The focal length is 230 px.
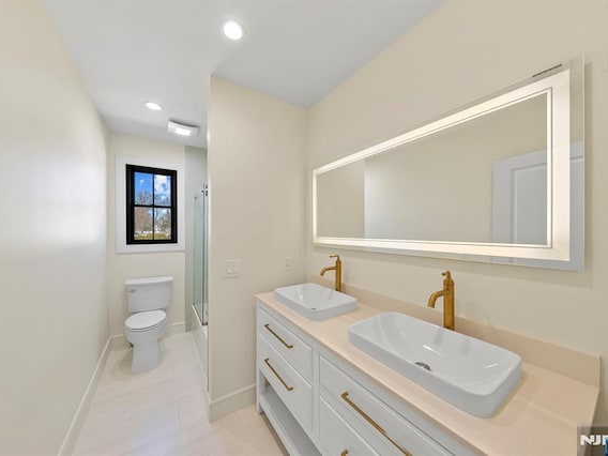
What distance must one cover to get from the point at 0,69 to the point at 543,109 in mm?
1987

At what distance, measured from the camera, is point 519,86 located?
2.93 ft

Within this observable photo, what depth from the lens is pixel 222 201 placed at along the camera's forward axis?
1.68m

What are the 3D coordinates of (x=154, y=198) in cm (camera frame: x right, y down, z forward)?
(-185, -36, 284)

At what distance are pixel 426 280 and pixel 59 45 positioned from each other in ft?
7.79

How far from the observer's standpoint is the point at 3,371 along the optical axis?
0.84 meters

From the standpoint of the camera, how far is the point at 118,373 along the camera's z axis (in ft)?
7.02

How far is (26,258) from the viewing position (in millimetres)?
988

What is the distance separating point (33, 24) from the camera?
104 centimetres

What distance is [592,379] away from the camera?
0.74 metres

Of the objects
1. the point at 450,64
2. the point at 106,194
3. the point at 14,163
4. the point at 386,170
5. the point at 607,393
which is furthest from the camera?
the point at 106,194

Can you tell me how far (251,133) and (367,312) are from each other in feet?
5.00

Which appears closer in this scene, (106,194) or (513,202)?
(513,202)

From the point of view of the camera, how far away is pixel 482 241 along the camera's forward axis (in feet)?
3.30

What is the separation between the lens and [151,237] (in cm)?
281

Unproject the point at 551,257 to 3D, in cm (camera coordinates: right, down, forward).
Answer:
(87, 10, 81)

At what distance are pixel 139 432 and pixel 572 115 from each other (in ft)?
9.02

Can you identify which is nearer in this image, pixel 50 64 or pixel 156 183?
pixel 50 64

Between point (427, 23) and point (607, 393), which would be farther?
point (427, 23)

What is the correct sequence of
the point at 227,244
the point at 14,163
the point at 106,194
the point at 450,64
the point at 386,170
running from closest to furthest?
the point at 14,163
the point at 450,64
the point at 386,170
the point at 227,244
the point at 106,194

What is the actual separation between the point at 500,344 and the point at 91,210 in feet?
9.24

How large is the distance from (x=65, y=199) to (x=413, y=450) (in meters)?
2.07

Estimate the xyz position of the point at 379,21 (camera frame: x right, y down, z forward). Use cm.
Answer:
(40, -109, 123)
